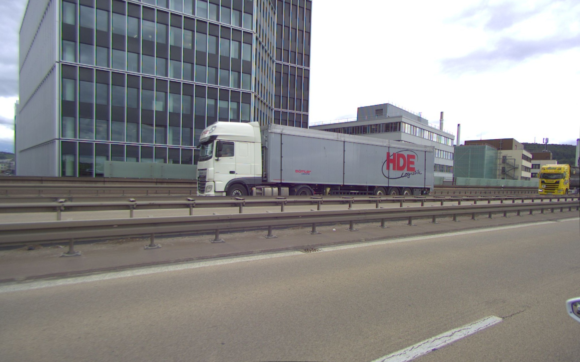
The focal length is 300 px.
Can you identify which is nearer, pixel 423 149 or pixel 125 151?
pixel 423 149

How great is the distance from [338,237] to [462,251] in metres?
2.75

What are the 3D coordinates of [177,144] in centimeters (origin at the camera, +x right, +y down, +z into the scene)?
(-1531, -497, 3976)

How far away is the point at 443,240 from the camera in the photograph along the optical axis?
25.2ft

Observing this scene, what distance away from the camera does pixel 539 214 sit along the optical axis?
13.7 m

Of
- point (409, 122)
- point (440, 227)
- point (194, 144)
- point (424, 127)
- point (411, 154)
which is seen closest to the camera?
point (440, 227)

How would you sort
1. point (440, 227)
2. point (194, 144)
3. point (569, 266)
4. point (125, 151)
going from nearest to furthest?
point (569, 266) < point (440, 227) < point (125, 151) < point (194, 144)

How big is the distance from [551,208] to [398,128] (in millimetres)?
46195

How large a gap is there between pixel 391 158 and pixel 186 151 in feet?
97.6

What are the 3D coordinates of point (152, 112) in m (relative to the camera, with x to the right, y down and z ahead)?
(-17.95, -8.64, 38.12)

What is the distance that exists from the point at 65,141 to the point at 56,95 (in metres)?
5.13

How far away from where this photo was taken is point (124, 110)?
121 feet

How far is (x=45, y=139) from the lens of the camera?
1540 inches

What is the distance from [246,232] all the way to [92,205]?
3548 mm

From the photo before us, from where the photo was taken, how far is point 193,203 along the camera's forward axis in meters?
7.84

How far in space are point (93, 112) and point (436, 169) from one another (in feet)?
124

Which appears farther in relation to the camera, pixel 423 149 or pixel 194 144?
pixel 194 144

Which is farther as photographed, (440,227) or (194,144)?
(194,144)

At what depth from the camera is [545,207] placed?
16478mm

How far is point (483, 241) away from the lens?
759 cm

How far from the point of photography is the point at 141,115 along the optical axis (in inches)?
1491

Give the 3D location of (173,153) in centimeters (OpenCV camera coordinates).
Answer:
(-1589, -383, 3977)

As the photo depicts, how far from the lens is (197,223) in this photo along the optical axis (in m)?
6.13
